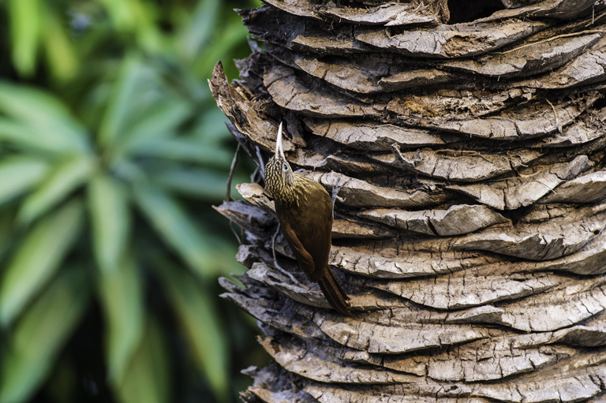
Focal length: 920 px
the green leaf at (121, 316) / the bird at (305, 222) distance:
0.93 m
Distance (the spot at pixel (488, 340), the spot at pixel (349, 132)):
0.21 m
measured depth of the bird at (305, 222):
0.82 m
